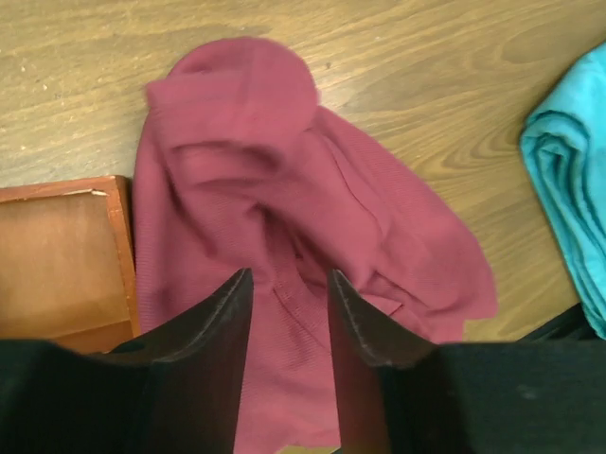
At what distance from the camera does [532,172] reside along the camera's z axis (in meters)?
0.33

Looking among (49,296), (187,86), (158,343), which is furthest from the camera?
(49,296)

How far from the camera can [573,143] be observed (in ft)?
0.97

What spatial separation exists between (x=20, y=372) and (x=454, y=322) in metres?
0.31

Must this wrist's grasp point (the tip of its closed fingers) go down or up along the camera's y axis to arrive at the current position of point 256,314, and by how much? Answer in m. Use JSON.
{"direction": "down", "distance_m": 0.032}

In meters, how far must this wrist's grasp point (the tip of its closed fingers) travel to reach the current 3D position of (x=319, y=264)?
0.09

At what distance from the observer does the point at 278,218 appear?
229 mm

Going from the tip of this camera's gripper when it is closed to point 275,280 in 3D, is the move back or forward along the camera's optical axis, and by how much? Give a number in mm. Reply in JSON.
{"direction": "forward", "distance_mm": 84}

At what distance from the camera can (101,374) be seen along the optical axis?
4.3 cm

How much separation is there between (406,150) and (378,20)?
97mm

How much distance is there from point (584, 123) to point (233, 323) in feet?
1.08

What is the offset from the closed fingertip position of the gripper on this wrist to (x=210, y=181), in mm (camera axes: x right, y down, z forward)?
(-45, -46, 50)

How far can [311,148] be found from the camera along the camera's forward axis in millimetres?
231

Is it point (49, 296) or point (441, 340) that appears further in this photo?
point (441, 340)

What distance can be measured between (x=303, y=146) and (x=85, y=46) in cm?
13.6

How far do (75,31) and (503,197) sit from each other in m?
0.34

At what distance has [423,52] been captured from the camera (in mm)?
285

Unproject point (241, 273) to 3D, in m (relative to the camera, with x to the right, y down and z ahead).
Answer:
(-0.023, 0.016, 0.136)

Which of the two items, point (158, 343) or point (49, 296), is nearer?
point (158, 343)

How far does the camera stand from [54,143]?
20.8 centimetres

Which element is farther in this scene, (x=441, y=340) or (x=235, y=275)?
(x=441, y=340)

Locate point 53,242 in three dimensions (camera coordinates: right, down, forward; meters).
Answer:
(-0.144, 0.006, 0.209)

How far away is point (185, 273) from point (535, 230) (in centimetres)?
31.8

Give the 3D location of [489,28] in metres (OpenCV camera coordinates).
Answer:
(0.152, -0.168, 0.304)

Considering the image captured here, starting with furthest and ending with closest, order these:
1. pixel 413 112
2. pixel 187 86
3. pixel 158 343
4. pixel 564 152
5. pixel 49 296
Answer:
pixel 564 152
pixel 413 112
pixel 49 296
pixel 187 86
pixel 158 343

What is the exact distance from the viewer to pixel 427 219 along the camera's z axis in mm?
268

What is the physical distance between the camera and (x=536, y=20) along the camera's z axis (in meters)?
0.32
